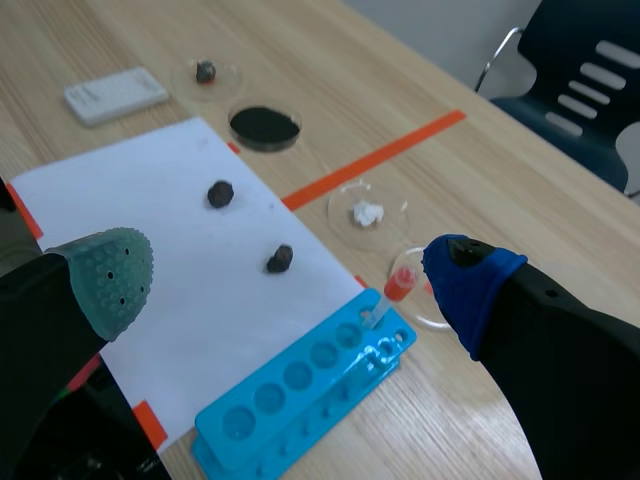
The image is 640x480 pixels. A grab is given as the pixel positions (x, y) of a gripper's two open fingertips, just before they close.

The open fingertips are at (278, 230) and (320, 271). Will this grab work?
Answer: No

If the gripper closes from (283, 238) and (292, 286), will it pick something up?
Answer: Yes

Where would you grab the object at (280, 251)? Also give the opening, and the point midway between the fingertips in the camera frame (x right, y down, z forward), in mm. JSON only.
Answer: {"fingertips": [[266, 251], [297, 275]], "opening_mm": 38, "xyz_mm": [-42, 24, 366]}

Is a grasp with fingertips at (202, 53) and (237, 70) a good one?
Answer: No

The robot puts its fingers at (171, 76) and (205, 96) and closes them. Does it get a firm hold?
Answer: No

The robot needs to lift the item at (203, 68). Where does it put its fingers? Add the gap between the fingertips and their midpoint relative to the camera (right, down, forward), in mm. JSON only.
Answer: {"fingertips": [[190, 66], [224, 85]], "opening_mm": 59, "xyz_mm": [-156, -212, 510]}

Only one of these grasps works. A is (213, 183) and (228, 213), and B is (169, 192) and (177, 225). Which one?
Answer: A

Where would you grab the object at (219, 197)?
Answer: [[197, 199], [244, 196]]

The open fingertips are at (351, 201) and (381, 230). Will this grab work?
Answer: Yes

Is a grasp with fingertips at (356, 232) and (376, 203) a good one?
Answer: Yes

